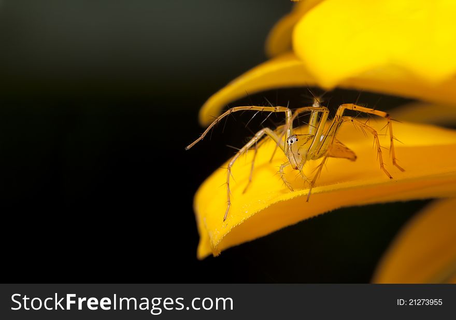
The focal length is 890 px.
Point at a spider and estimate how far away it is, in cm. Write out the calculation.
Position in the image: (307, 141)
Opposite edges: (185, 149), (392, 131)
Apparent size = √((392 - 185)² + (149 - 131)²) = 208 px
Real size ≈ 1.9 cm
Distance = focal length × real size / apparent size = 890 × 1.9 / 208 = 8.1 cm
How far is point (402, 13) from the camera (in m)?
0.061
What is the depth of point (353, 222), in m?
0.107
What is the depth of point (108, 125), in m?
0.113
